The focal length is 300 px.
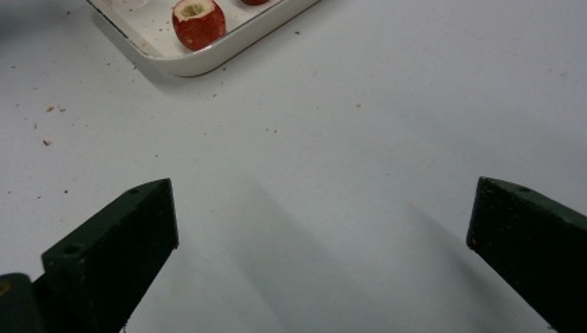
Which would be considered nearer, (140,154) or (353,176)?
(353,176)

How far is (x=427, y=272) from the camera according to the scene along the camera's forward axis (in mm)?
103

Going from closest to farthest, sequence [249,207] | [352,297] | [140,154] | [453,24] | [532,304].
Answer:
[532,304], [352,297], [249,207], [140,154], [453,24]

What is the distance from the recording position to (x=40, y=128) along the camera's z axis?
0.171m

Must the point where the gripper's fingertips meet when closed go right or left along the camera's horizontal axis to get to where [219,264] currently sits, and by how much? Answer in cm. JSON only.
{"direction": "left", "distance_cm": 3.7}

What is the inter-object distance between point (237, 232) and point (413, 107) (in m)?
0.099

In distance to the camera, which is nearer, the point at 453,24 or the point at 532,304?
the point at 532,304

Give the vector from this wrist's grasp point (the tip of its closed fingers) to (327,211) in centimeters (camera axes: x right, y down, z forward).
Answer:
(0.5, 1.2, 0.8)

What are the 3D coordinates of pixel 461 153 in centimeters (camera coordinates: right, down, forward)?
(7.1, -0.5, 12.7)

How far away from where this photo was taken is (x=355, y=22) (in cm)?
18.4

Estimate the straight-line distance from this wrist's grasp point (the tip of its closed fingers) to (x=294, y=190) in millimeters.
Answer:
18

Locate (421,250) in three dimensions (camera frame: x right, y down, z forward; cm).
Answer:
(4.6, 3.0, 10.8)

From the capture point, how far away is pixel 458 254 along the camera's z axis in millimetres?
105

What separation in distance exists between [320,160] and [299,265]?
4.7cm

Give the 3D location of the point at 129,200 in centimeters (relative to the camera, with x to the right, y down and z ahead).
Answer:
(-4.1, 0.9, 7.5)

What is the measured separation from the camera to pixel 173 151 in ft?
0.485

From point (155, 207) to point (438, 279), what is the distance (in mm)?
93

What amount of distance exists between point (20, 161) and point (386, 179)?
0.613 ft

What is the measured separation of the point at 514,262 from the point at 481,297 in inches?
1.27

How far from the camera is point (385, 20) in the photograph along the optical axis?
0.181 meters

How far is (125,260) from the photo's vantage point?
0.218ft

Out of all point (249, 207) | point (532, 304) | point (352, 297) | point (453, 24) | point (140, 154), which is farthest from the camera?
point (453, 24)

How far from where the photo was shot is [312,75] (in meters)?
0.164

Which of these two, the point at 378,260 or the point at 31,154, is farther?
the point at 31,154

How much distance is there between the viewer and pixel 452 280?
0.101 metres

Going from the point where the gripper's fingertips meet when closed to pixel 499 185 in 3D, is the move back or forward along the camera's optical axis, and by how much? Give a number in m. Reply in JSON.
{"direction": "back", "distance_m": 0.037}

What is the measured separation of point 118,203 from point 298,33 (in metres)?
0.151
